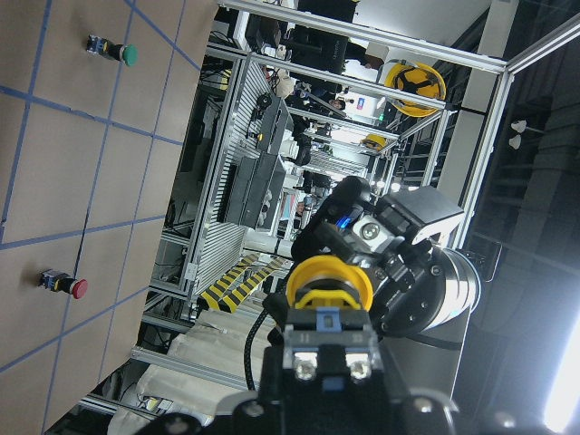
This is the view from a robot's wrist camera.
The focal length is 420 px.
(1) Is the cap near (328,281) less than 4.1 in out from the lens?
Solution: No
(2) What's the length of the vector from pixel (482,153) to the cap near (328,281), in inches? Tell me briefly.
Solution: Just about 48.1 in.
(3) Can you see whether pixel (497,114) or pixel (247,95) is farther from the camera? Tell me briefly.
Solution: That's pixel (247,95).
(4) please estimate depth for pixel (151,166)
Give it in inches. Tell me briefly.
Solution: About 45.6 in from the camera.
